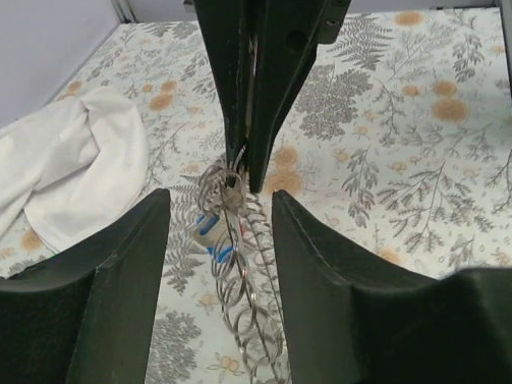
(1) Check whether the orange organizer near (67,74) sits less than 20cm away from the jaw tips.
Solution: I can't answer that: there isn't an orange organizer in the photo.
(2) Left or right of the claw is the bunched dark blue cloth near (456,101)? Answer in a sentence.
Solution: There isn't a bunched dark blue cloth in this view.
